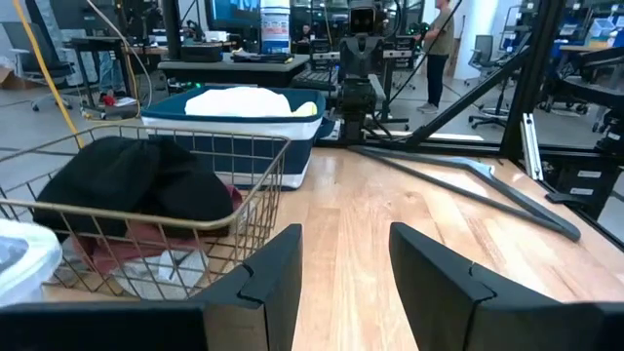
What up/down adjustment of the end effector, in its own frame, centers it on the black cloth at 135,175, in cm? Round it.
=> It's 4cm down in the gripper's frame.
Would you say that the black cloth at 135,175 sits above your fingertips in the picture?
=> Yes.
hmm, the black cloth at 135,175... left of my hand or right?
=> Easy: left.
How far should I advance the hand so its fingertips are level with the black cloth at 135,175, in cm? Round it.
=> Looks like 18cm.
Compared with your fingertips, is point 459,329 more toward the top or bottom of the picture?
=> Point 459,329 is closer to the bottom edge than the fingertips.
